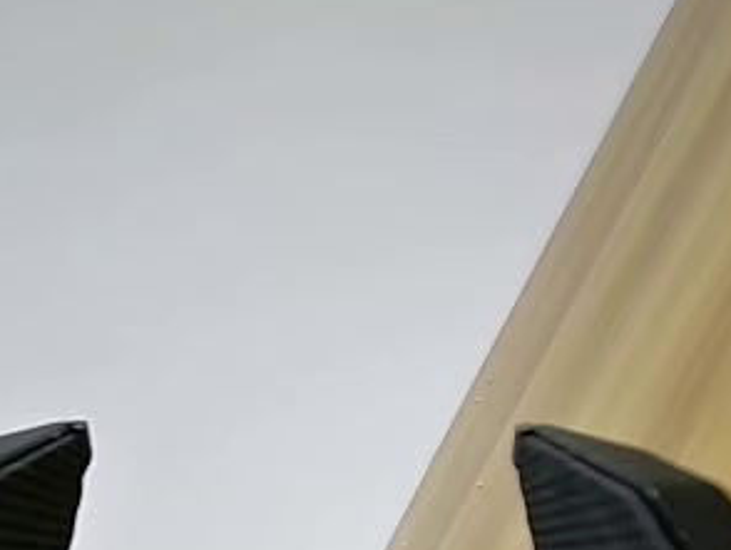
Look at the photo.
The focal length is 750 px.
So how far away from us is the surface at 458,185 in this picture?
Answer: In camera coordinates, the surface at 458,185 has a depth of 60.0 cm.
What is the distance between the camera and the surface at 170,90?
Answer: The surface at 170,90 lies at roughly 56.6 cm from the camera.
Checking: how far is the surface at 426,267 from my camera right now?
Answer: From the viewpoint of this photo, the surface at 426,267 is 59.9 cm away.
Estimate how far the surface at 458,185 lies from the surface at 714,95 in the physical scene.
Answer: The actual distance between the surface at 714,95 and the surface at 458,185 is close to 17.5 cm.
